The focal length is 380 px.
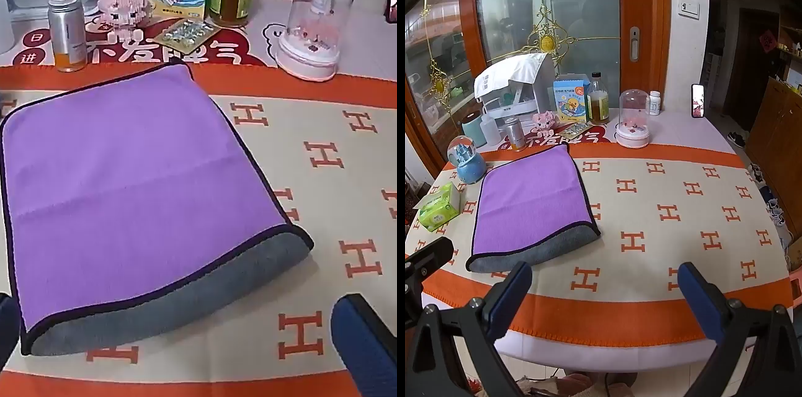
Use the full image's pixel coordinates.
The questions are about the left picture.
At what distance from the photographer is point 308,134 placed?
0.50 meters

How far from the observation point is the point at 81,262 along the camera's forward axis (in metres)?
0.36

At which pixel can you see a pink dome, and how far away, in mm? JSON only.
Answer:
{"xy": [317, 30], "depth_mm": 525}

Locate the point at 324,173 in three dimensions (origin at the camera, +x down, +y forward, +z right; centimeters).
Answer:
(-3.0, 46.1, 15.8)

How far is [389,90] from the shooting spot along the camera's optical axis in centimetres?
59.4

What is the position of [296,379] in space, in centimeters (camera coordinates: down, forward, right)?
(16.5, 31.4, 9.2)

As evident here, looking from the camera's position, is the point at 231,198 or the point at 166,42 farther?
the point at 166,42

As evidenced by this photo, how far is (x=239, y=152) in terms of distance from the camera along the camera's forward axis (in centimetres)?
45.9

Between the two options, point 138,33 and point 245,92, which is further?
point 138,33

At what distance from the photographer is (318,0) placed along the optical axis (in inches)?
19.16

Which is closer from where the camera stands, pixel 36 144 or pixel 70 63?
pixel 36 144

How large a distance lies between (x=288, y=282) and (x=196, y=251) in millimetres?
98

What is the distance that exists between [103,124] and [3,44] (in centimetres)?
28.7

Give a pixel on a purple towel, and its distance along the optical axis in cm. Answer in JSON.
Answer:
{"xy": [125, 198], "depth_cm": 40.6}

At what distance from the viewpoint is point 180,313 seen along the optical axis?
1.091 ft

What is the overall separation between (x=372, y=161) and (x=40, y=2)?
644mm

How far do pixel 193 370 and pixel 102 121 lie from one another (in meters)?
0.32

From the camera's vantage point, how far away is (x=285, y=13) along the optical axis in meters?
0.72

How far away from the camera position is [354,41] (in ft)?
2.24
